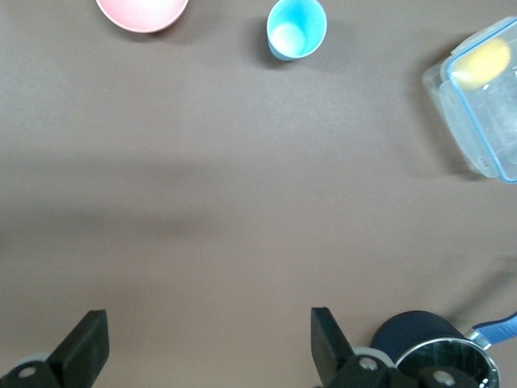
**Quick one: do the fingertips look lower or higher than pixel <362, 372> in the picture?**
higher

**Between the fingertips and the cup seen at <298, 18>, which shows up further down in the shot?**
the fingertips

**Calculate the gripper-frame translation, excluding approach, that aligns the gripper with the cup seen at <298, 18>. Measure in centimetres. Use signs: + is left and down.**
[-10.2, -25.4]

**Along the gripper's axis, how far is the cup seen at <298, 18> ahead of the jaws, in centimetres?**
33.8

